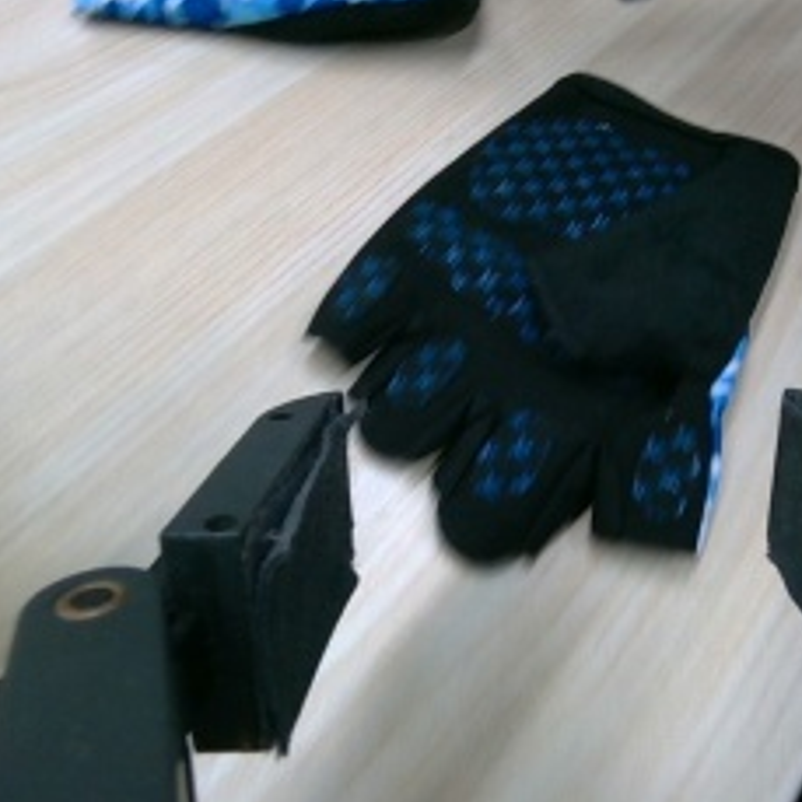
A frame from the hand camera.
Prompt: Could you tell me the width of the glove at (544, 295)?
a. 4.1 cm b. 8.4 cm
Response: b

